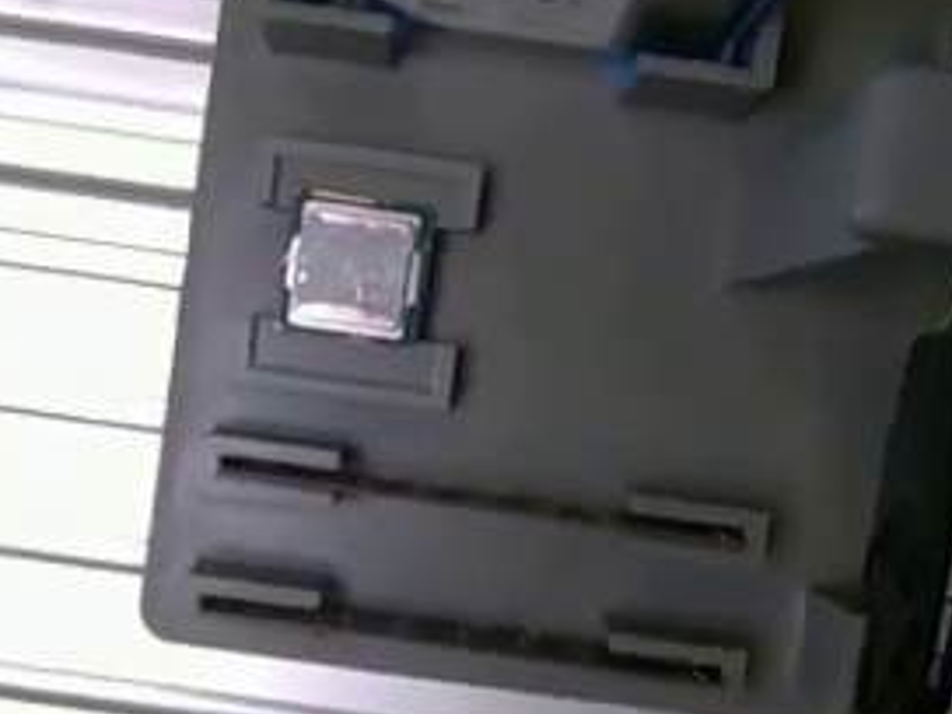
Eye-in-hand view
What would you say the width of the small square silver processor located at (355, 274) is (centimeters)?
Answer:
4cm
